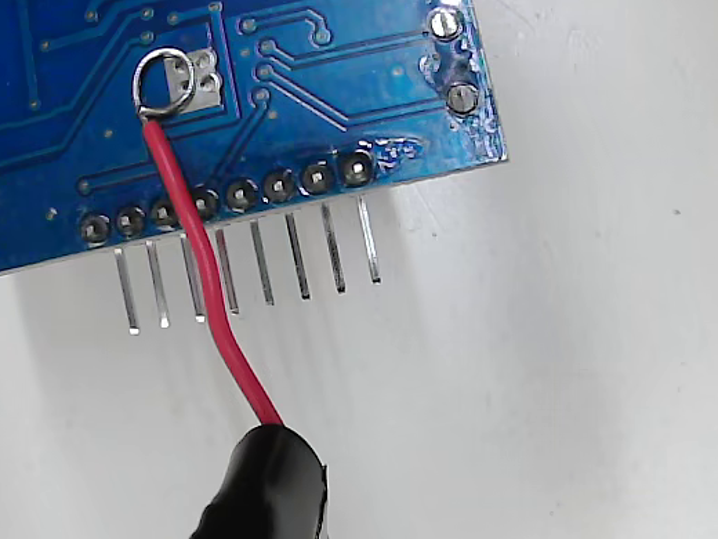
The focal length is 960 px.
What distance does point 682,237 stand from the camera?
0.21m

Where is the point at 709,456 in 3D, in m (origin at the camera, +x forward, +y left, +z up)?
(0.210, -0.083, -0.045)

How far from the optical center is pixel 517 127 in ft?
0.68

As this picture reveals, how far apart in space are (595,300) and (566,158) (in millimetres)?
32

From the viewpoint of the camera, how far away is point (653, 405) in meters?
0.21

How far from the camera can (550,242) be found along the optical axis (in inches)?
8.18

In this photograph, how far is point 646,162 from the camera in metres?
0.21

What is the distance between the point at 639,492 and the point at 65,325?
139 millimetres

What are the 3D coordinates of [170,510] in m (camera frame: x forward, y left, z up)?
(0.211, 0.044, -0.056)

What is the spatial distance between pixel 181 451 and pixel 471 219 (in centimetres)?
8.3

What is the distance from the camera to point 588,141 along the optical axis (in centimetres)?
20.7

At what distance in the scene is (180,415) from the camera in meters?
0.21

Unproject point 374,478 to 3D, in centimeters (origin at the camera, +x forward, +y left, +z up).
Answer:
(21.0, -0.3, -4.7)

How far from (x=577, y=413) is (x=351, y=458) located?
2.05 inches

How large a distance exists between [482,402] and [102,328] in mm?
87

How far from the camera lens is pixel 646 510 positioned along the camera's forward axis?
8.29 inches

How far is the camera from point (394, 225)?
8.17 inches

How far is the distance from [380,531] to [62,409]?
0.258ft
